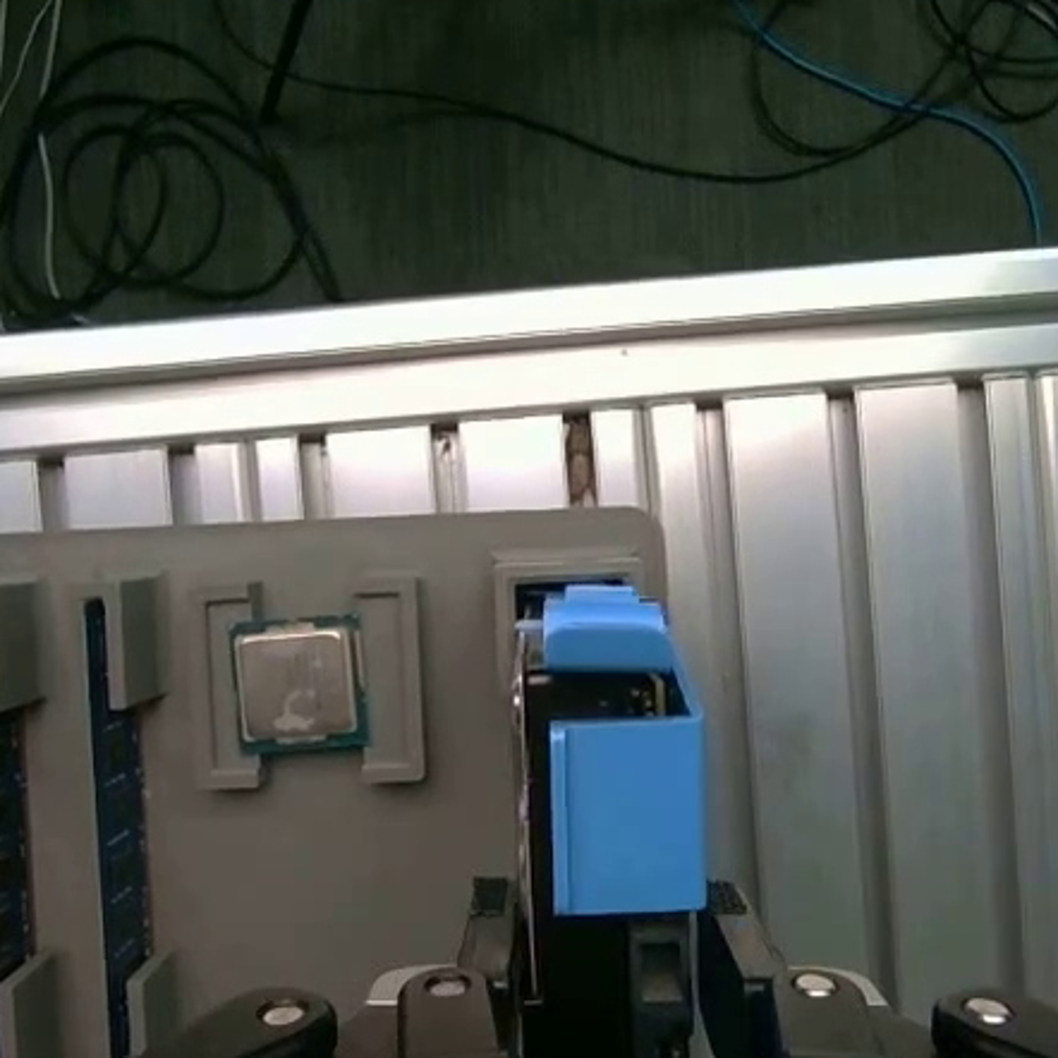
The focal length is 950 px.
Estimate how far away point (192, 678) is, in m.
0.27
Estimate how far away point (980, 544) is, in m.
0.29
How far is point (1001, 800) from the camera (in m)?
0.29
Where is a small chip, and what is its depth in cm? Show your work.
Location: (300, 671)
Opposite edges: (294, 621), (303, 747)
Apparent size = sqrt((303 - 294)^2 + (747 - 621)^2) = 126 px
Real size ≈ 3.6 cm
Distance from the camera = focal length * real size / apparent size = 950 * 3.6 / 126 = 27.1 cm
